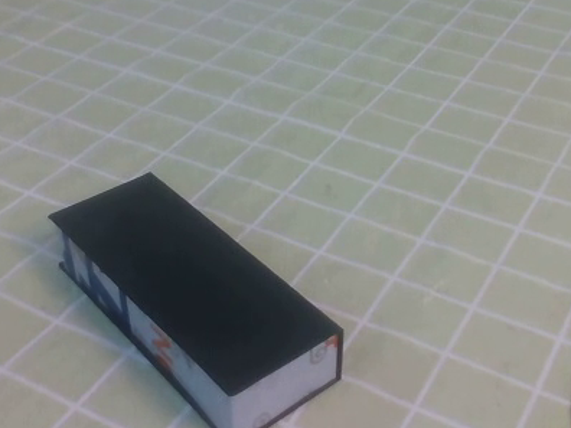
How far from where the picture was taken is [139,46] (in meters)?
0.740

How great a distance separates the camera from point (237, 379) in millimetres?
388

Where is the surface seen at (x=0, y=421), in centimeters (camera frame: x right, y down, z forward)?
(-13.4, 9.8, 42.2)

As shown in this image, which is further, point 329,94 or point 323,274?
point 329,94

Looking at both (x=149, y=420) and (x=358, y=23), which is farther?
(x=358, y=23)

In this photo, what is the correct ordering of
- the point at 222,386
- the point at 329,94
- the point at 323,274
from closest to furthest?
the point at 222,386, the point at 323,274, the point at 329,94

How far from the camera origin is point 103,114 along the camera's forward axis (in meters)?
0.649

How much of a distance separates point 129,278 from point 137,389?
5.5cm

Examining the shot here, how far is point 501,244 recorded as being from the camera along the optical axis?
1.724 ft

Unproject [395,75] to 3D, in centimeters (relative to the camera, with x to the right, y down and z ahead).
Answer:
(8.9, -11.2, 69.9)

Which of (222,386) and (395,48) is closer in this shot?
(222,386)

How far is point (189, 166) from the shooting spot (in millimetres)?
595

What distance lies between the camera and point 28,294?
1.617 ft

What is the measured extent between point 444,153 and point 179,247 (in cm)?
23.0

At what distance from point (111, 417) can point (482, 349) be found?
19.0cm

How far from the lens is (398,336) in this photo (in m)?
0.465

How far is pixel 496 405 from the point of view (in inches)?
16.79

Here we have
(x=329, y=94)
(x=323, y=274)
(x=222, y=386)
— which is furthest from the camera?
(x=329, y=94)

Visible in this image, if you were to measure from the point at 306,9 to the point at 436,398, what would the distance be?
46.9cm

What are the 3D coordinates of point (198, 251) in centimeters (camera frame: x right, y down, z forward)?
(-4.6, 2.0, 45.9)

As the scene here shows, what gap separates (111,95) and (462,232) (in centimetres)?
29.6

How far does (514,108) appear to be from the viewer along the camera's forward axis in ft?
2.151

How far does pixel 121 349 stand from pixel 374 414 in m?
0.135
